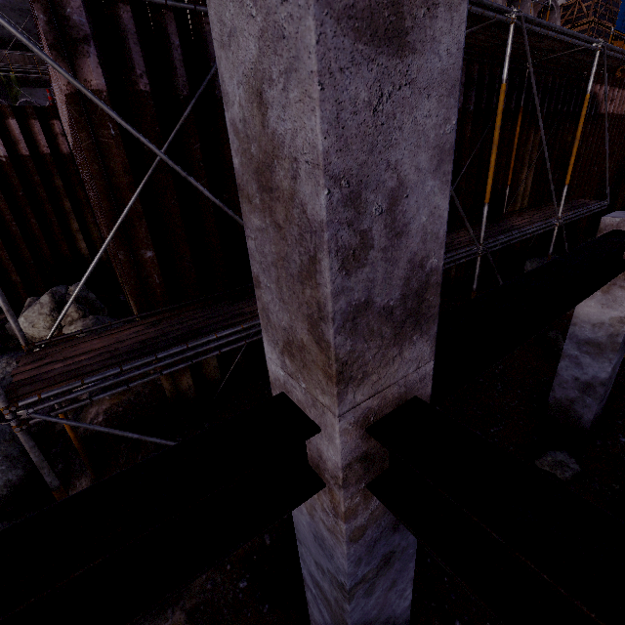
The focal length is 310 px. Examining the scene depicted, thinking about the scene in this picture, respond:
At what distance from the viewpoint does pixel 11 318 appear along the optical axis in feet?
12.6

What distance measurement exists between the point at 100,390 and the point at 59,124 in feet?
28.4

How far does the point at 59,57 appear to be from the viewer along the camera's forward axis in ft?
12.1

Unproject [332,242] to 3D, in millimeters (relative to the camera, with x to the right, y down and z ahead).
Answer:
(60, -211, 943)

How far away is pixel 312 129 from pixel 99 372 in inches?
145

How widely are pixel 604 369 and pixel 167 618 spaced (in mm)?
6566

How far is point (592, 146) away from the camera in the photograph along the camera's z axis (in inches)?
499

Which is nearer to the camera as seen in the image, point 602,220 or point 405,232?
point 405,232

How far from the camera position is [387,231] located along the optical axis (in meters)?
1.06

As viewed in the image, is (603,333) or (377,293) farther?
(603,333)

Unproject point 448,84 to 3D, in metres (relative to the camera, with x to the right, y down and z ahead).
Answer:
(0.45, -0.75, 1.02)

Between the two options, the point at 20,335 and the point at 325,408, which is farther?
the point at 20,335

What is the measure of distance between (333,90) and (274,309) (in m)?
0.84

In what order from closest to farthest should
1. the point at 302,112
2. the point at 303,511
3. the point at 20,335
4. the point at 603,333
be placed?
the point at 302,112, the point at 303,511, the point at 20,335, the point at 603,333

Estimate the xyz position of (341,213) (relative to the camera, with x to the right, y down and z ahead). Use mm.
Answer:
(86, -295, 930)

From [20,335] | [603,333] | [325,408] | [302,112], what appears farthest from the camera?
[603,333]

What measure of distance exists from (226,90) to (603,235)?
15.5 ft

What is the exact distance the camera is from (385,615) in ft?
7.17

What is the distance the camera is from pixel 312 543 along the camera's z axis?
2010 millimetres

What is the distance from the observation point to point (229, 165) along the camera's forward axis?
4914 mm

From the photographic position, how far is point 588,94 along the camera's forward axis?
300 inches

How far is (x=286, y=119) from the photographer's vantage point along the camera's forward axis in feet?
2.98

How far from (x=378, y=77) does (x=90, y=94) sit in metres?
2.83
